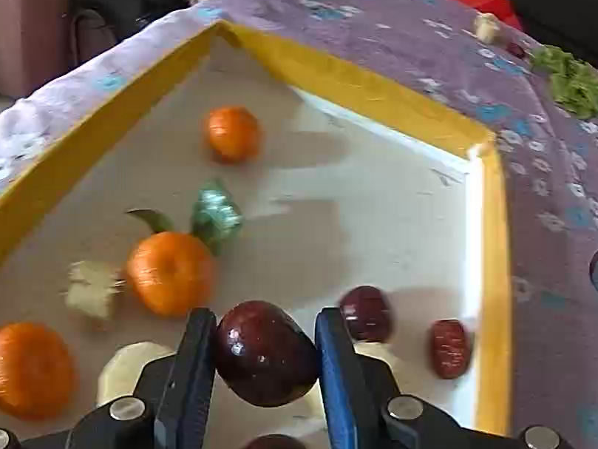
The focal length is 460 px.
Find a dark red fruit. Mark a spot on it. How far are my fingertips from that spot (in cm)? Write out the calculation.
Where the fingertips would meet: at (265, 321), depth ≈ 13.1 cm
Dark red fruit: at (262, 353), depth ≈ 10.0 cm
Forward = object depth - fingertip depth = 10.0 - 13.1 = -3.1 cm
Right of the fingertips ≈ -0.1 cm
Down from the fingertips ≈ 0.0 cm
Distance = √(forward² + right² + down²) = √((-3.1)² + (-0.1)² + 0.0²) = 3.1 cm
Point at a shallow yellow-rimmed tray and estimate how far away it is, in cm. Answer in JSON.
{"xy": [373, 183], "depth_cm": 29.1}
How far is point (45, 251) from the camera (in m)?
0.20
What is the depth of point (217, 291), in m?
0.21
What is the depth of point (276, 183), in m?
0.27
